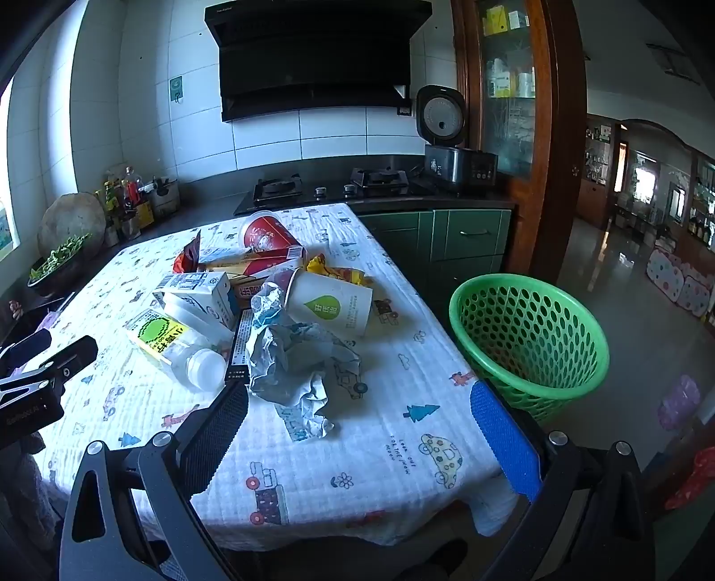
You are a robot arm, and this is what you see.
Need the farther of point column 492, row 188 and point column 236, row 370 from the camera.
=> point column 492, row 188
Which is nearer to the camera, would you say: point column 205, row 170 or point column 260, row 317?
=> point column 260, row 317
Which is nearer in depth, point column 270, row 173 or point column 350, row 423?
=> point column 350, row 423
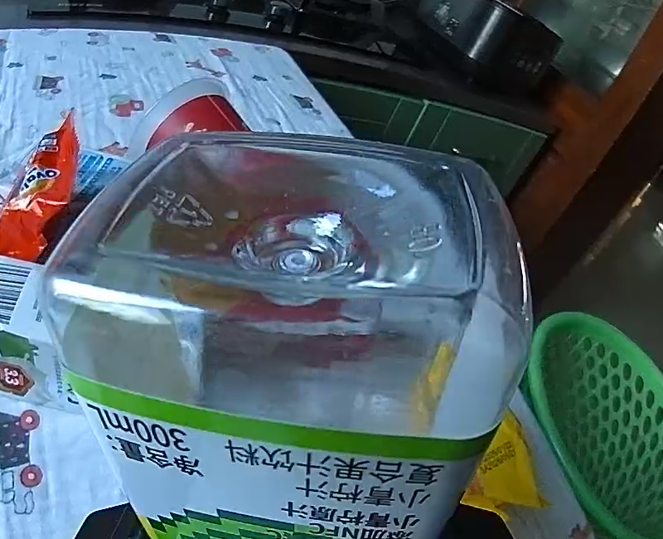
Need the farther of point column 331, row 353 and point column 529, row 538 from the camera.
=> point column 529, row 538
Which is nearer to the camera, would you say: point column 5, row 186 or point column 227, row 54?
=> point column 5, row 186
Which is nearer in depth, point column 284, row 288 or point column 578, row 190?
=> point column 284, row 288
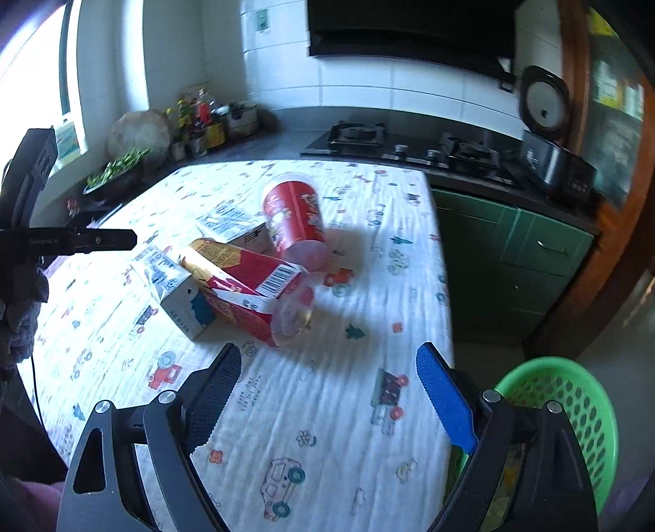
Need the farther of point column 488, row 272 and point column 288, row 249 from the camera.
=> point column 488, row 272
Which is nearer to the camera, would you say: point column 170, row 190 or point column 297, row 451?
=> point column 297, row 451
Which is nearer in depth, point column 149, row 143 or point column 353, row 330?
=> point column 353, row 330
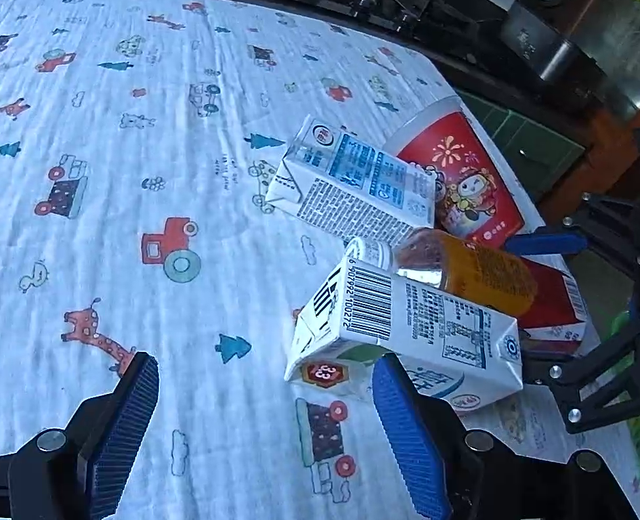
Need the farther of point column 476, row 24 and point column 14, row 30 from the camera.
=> point column 476, row 24
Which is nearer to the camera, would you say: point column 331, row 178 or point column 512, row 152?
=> point column 331, row 178
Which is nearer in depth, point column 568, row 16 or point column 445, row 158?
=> point column 445, row 158
